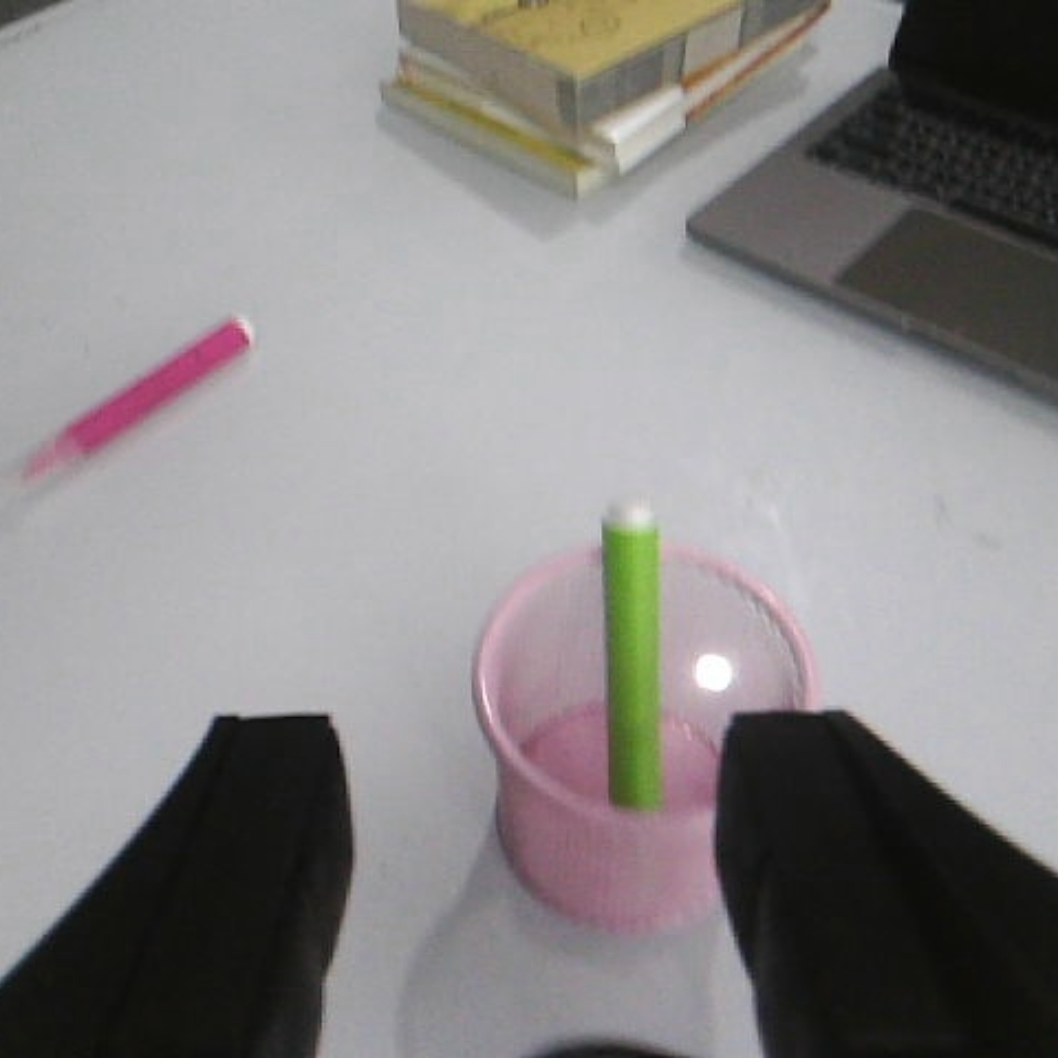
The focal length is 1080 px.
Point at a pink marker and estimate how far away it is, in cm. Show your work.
Location: (208, 353)
Opposite edges: (22, 479), (248, 325)
Size in the image = √((248 − 22)² + (479 − 325)²) = 273 px
Actual size ≈ 11.7 cm
Depth = focal length × actual size / size in the image = 1080 × 11.7 / 273 = 46.3 cm
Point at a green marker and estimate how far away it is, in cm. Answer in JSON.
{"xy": [629, 527], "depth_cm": 28.6}
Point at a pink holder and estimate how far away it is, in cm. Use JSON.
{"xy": [618, 869], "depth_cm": 28.7}
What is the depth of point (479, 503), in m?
0.447
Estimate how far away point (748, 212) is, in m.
0.556
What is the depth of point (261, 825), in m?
0.095
